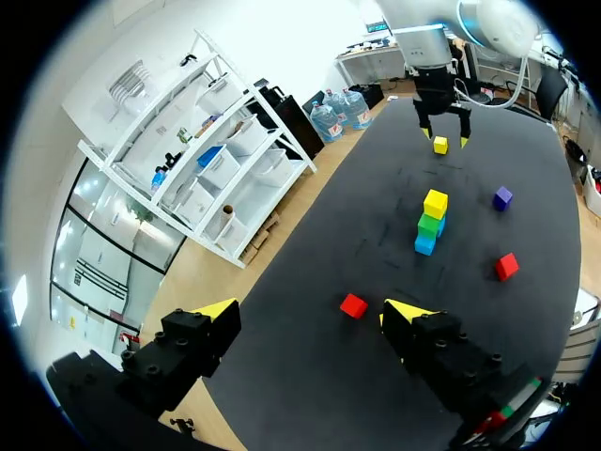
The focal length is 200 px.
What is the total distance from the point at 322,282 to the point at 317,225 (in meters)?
0.14

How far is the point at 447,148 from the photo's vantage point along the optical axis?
37.0cm

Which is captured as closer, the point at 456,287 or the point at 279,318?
the point at 456,287

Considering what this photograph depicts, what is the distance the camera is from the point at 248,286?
4.724ft

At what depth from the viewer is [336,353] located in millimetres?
284

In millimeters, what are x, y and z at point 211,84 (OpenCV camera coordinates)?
(-658, -978, 937)

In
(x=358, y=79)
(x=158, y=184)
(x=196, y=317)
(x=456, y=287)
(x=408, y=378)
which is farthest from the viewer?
(x=358, y=79)

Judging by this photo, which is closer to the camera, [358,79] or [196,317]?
[196,317]

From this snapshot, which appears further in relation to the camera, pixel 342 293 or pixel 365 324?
pixel 342 293

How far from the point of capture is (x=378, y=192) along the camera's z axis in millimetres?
419

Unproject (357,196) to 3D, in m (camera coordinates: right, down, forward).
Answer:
(0.110, -0.076, 0.443)

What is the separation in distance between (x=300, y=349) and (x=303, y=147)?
1772 millimetres

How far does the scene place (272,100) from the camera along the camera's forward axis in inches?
58.40

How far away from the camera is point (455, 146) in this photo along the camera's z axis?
14.26 inches

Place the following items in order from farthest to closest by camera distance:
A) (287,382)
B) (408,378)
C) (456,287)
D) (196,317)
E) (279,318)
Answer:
1. (279,318)
2. (287,382)
3. (456,287)
4. (408,378)
5. (196,317)

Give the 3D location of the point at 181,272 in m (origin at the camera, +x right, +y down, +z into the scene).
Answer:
(-1.657, 0.546, 2.133)

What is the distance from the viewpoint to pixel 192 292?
1.78 meters

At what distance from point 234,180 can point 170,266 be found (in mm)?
2130

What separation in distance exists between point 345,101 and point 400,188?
1.63 metres

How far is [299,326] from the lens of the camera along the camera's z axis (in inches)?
13.58

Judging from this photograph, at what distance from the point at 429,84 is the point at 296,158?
1648 millimetres

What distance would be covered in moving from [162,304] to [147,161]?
6.378 ft

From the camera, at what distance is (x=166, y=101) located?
99.6 cm
